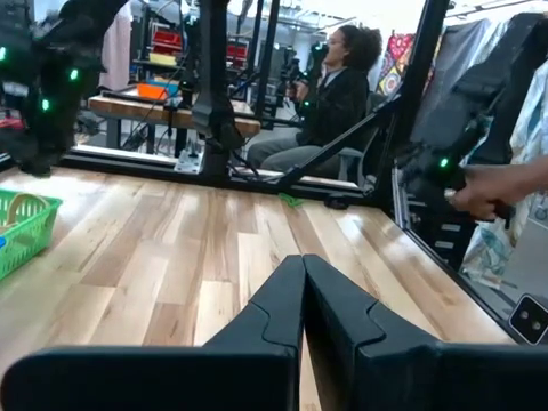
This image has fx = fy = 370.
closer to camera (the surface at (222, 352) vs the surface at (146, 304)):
surface at (222, 352)
